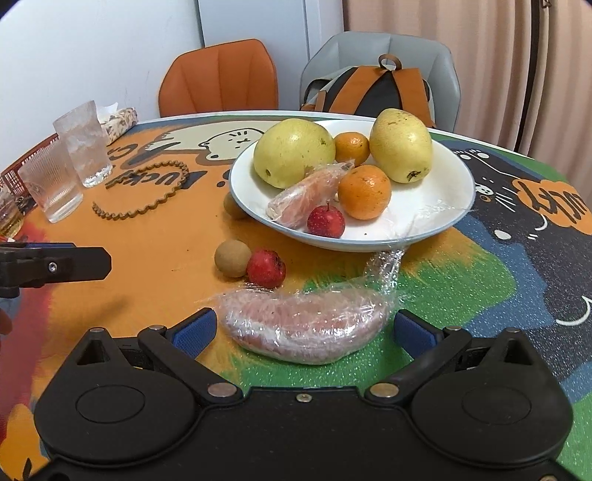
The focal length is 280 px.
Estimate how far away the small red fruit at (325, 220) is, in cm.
19.7
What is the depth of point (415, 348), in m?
0.106
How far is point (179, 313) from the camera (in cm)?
16.8
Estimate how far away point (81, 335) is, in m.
0.152
